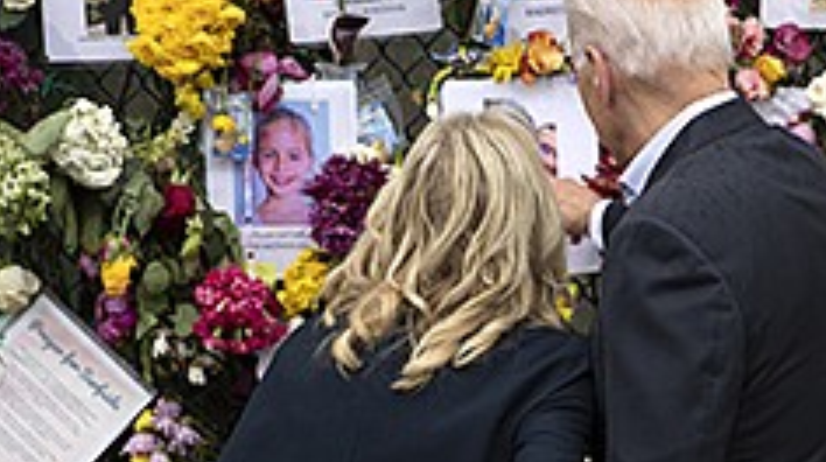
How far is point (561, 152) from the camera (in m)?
3.566
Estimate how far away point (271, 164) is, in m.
3.607
